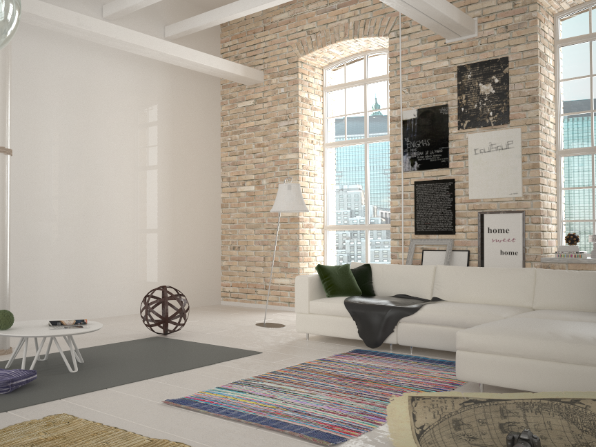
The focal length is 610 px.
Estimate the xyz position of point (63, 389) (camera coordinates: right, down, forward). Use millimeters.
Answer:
(-1620, 1157, 4093)

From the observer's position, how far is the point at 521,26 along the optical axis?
24.4 feet

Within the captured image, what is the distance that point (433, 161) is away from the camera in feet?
26.1

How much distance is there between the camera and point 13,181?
22.9ft

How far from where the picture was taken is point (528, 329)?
14.3ft

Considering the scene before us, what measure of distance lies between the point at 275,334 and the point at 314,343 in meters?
0.67

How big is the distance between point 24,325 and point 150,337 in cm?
179

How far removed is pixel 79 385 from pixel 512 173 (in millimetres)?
5377

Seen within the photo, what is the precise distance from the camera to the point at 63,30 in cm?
682

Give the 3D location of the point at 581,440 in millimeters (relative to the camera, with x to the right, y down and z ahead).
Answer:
(1413, 1098, 3356)

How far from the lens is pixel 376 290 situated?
6849 mm

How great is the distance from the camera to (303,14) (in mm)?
9145

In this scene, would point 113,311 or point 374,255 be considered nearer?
point 113,311

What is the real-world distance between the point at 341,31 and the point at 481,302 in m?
4.43

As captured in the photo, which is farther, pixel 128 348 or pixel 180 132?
pixel 180 132

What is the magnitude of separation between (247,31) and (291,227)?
3241 mm

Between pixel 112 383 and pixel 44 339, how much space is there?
742 mm

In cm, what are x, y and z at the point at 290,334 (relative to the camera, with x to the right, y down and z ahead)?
(-9, 123, 685)

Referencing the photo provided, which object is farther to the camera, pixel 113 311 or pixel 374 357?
pixel 113 311

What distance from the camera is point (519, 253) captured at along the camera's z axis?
24.2 ft

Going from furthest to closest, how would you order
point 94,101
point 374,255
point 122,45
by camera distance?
point 374,255, point 94,101, point 122,45

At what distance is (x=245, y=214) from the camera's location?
972 centimetres

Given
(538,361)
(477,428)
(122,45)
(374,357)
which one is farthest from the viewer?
(122,45)
